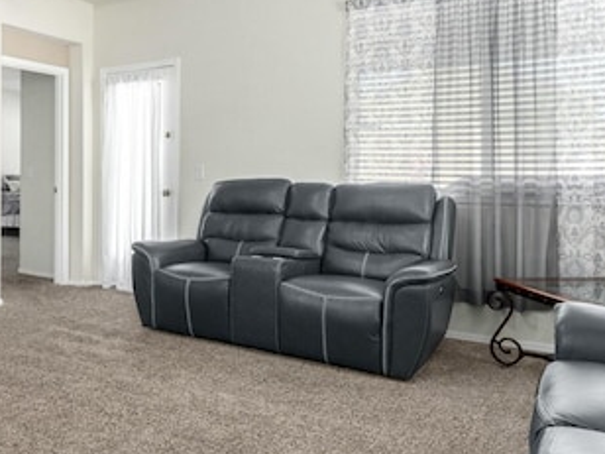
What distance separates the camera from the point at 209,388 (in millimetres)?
2997

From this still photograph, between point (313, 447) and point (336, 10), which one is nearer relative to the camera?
point (313, 447)

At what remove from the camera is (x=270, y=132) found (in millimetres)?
4715

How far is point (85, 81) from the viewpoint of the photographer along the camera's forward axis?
5413 millimetres

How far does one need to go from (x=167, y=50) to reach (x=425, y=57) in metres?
2.27

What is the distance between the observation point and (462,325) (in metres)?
4.27

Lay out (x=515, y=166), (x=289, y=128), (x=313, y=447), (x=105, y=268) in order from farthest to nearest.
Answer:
(x=105, y=268) > (x=289, y=128) > (x=515, y=166) > (x=313, y=447)

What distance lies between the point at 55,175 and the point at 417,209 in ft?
11.7

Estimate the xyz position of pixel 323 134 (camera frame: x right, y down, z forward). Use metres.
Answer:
(0.13, -0.70, 4.52)

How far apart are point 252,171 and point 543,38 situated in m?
2.20

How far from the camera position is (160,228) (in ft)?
17.2

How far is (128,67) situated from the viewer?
5.27m

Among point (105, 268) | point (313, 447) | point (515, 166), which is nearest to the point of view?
point (313, 447)

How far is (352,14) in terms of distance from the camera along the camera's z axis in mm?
4328

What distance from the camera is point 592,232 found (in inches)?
150

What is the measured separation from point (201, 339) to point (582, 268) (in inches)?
89.9

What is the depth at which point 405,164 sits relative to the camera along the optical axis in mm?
4263

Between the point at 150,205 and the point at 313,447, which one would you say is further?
the point at 150,205

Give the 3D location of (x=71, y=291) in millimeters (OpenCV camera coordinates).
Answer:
(-2097, 590, 5200)

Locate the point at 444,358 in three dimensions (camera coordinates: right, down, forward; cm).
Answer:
(79, 75, 376)

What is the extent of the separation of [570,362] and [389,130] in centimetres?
236

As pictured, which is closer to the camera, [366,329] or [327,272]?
[366,329]

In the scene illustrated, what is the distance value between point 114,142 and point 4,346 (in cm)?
243
